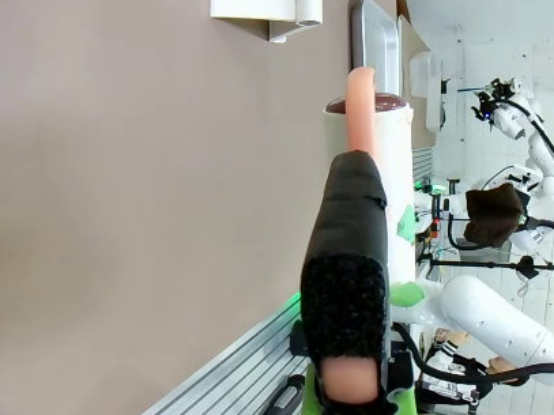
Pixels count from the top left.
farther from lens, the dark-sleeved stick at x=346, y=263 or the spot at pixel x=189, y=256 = the spot at pixel x=189, y=256
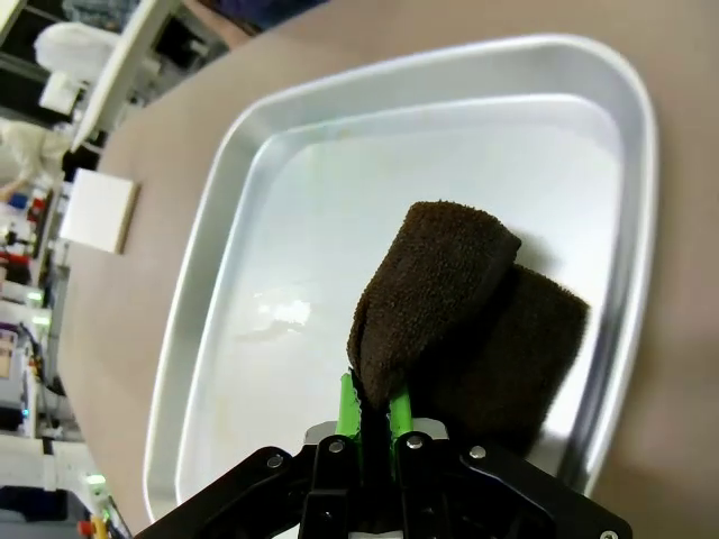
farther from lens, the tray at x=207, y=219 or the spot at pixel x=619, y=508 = the tray at x=207, y=219
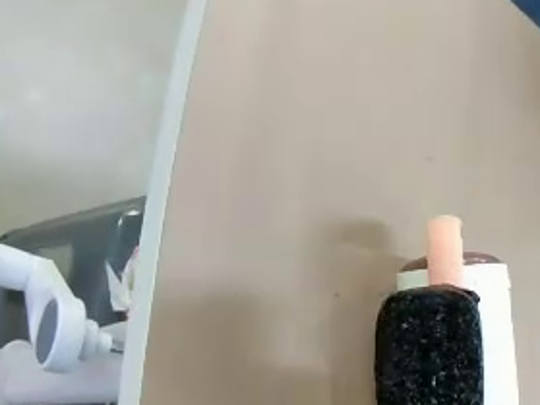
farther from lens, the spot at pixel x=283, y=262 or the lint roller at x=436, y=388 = the spot at pixel x=283, y=262
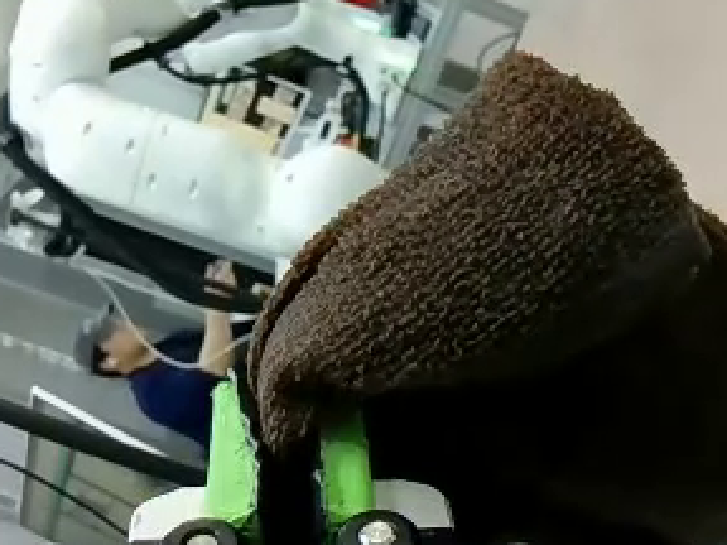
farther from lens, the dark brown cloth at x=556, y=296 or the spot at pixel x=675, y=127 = the spot at pixel x=675, y=127
